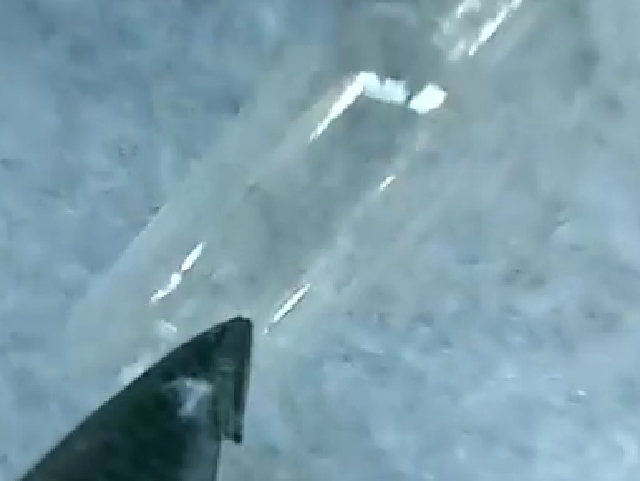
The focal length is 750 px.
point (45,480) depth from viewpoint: 8.9cm
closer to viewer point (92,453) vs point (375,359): point (92,453)
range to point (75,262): 17.9cm
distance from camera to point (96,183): 17.2cm
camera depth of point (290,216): 17.2cm
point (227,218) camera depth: 17.2cm
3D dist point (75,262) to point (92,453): 9.3cm
